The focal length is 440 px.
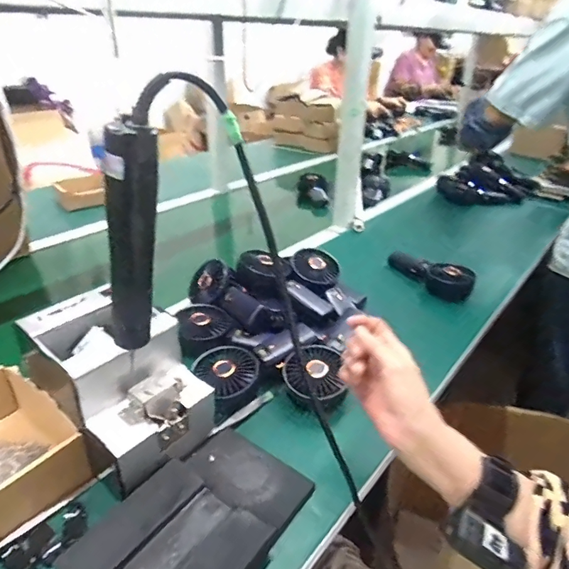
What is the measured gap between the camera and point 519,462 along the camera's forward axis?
0.96 metres

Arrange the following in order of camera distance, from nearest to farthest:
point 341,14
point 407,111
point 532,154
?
1. point 341,14
2. point 532,154
3. point 407,111

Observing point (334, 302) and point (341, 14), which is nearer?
point (334, 302)

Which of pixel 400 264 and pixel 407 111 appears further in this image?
pixel 407 111

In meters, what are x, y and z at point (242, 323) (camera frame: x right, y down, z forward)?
(-0.063, 0.059, 0.673)

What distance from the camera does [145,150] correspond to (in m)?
0.33

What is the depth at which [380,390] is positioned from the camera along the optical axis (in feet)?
1.44

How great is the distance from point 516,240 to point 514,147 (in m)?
0.44

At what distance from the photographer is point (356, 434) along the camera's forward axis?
0.56m

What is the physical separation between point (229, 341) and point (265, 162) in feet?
4.08

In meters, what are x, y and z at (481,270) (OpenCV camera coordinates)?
(0.587, -0.040, 1.322)

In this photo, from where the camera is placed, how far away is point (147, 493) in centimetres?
42.3

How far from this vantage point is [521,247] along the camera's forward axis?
4.040 ft

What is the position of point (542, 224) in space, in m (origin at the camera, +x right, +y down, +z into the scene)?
(0.685, -0.159, 1.175)

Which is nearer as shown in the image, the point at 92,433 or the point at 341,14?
the point at 92,433

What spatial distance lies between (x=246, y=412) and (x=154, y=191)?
33.4 cm

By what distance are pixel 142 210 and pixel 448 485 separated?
367mm

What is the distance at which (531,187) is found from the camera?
1.20 metres

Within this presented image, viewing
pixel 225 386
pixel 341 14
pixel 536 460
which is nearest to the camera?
pixel 225 386

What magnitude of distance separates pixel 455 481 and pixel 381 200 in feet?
2.83

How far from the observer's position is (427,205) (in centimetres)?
122.5

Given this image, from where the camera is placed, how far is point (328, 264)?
2.484 ft

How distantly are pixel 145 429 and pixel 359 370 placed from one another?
0.735ft
